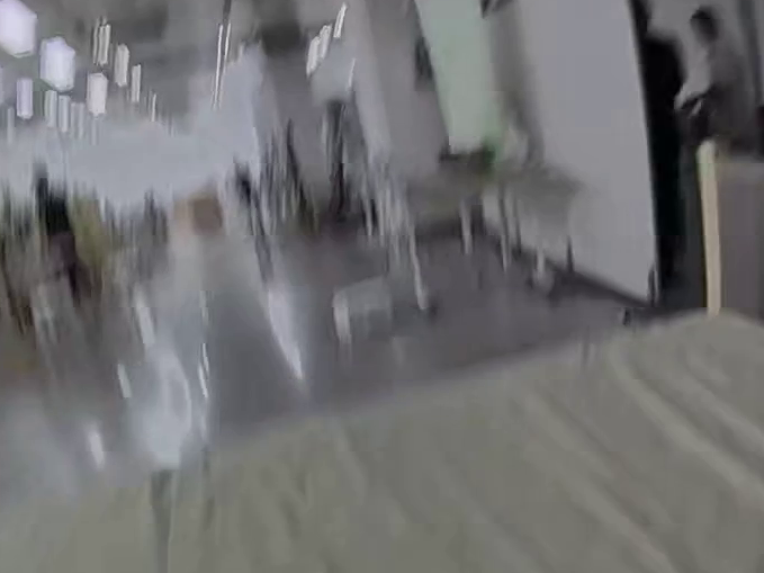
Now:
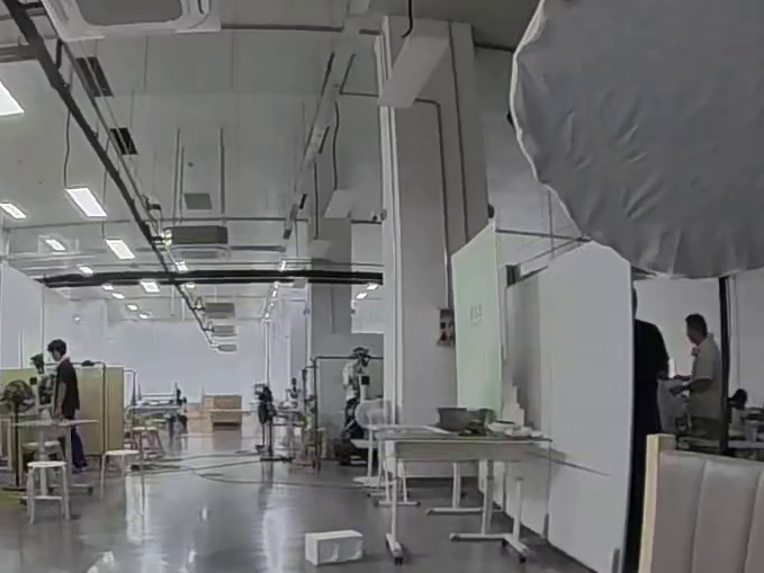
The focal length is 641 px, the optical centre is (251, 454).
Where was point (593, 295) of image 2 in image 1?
[583, 11]
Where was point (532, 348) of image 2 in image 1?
[524, 74]
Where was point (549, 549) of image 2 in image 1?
[576, 279]
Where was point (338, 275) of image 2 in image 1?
[290, 36]
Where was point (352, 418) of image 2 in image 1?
[341, 179]
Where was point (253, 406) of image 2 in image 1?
[233, 190]
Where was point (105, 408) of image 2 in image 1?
[87, 230]
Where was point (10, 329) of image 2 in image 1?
out of view
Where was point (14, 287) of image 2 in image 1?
out of view
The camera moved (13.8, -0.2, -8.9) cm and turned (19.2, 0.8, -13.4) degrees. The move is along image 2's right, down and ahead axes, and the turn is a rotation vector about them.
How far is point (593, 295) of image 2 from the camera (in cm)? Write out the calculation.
In image 1: (583, 11)
Lens distortion: too large to triangulate
Estimated depth ≈ 304.4 cm
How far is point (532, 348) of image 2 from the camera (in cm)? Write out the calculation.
In image 1: (524, 74)
Lens distortion: too large to triangulate
Estimated depth ≈ 398.3 cm
